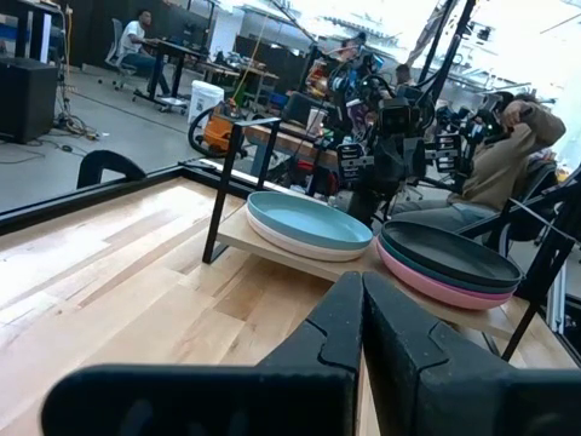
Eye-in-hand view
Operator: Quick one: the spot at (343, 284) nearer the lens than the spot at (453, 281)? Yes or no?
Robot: Yes
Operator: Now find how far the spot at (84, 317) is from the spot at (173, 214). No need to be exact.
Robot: 28 centimeters
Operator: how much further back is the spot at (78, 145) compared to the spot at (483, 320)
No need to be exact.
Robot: 302 centimeters
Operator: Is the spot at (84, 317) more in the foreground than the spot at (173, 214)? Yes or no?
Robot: Yes
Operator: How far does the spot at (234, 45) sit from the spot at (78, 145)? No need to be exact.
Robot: 201 centimeters
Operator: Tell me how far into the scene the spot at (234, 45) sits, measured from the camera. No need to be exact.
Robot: 447 centimeters
